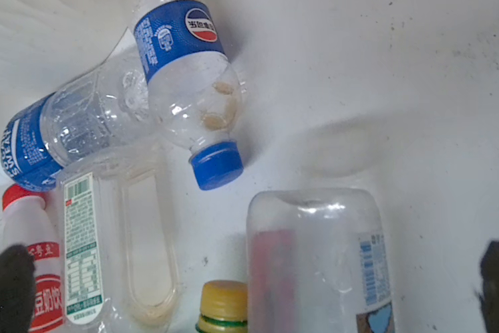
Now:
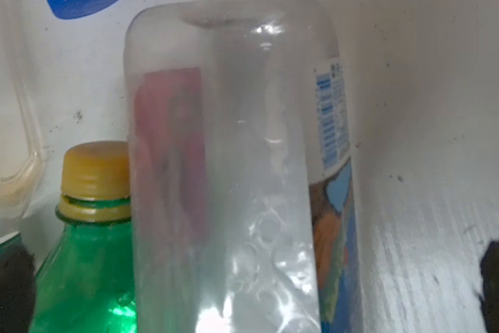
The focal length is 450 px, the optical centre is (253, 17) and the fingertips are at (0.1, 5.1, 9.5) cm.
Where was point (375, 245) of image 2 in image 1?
out of view
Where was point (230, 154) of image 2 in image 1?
[309, 292]
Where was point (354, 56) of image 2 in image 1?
[391, 230]
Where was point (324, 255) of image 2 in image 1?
out of view
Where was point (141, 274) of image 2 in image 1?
out of view
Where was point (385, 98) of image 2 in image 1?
[419, 262]
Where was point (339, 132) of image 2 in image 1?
[379, 282]
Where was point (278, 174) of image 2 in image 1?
[339, 307]
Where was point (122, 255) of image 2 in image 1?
out of view
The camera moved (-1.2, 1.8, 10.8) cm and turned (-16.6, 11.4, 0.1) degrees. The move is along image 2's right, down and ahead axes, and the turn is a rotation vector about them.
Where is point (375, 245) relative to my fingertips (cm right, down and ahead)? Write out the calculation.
Same point in image 1: out of view, so can't triangulate
Depth ≈ 16.7 cm
Right of the camera ≈ 4.5 cm
Down from the camera ≈ 7.9 cm
From the fingertips = (right, down, depth) - fingertips = (4.5, 7.9, 16.7) - (0.1, 5.1, 9.5) = (4.4, 2.8, 7.2) cm
Between the fingers? no
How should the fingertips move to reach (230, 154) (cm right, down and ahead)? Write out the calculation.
Same point in image 1: (309, 292)
Lens distortion: small, but non-square pixels can throw off triangulation
Depth ≈ 12.5 cm
Right of the camera ≈ -0.6 cm
Down from the camera ≈ 3.5 cm
From the fingertips = (right, down, depth) - fingertips = (-0.6, 3.5, 12.5) - (0.1, 5.1, 9.5) = (-0.7, -1.6, 3.0) cm
Between the fingers? no
